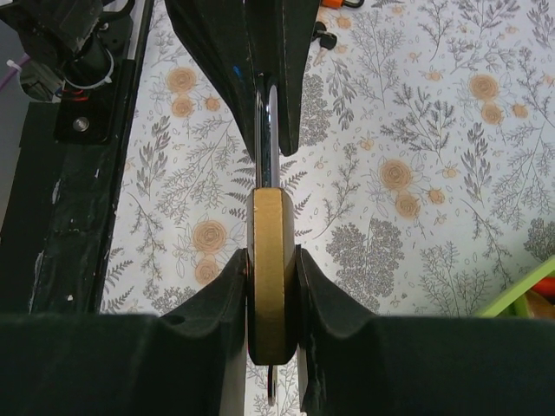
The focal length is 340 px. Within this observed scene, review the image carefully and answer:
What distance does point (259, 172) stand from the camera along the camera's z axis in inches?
4.56

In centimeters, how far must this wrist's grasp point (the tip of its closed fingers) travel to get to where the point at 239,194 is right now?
26.9

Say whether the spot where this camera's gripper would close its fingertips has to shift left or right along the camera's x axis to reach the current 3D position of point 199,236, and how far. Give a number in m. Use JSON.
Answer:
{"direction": "left", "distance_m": 0.090}

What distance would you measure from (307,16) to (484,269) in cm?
37.9

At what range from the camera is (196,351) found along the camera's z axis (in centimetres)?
5.3

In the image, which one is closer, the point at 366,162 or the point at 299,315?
the point at 299,315

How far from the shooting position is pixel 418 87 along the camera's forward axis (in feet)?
1.48

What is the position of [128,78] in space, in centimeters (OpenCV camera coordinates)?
(-19.8, -17.7, 44.8)

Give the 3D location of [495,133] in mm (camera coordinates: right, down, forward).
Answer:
(281, -101, 435)

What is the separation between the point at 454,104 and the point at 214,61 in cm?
40.1

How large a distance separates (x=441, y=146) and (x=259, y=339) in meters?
0.41

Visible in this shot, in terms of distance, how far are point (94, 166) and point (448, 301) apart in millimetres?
452

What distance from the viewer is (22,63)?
0.45 meters

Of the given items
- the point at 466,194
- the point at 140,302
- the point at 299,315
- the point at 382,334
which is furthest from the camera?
the point at 466,194

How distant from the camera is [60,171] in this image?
16.40 inches

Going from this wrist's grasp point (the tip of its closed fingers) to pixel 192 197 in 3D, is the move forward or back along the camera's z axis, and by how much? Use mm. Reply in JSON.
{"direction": "forward", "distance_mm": 260}

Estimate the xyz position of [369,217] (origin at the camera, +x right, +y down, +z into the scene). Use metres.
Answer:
(0.109, 0.007, 0.405)

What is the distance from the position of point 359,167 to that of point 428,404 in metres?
0.41

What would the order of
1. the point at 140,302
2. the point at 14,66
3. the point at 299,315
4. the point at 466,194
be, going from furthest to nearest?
the point at 14,66, the point at 466,194, the point at 140,302, the point at 299,315

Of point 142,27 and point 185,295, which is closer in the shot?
point 185,295

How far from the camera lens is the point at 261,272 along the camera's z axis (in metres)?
0.10

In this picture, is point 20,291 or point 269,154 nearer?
point 269,154

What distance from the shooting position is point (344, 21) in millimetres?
477

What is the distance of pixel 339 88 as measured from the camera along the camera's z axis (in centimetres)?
44.9

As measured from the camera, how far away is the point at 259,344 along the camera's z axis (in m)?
0.10

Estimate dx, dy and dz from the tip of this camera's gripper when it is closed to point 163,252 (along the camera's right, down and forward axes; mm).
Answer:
(-131, 28, 243)

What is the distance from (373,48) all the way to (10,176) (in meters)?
0.50
